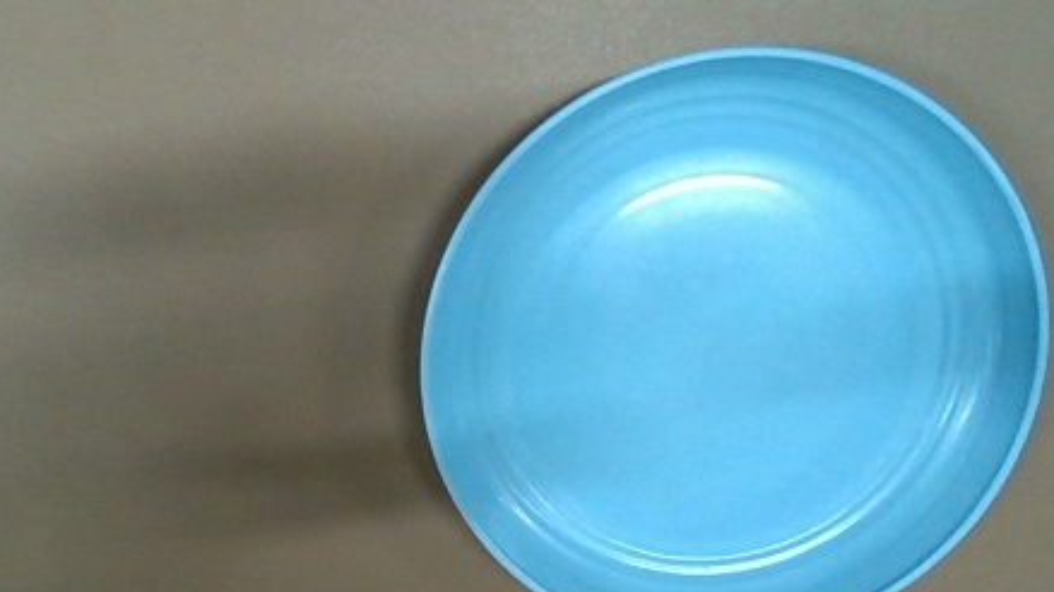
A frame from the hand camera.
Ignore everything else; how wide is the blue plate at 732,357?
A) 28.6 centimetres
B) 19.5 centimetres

B) 19.5 centimetres

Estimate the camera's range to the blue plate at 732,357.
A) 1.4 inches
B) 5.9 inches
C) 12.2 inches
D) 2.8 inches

C) 12.2 inches

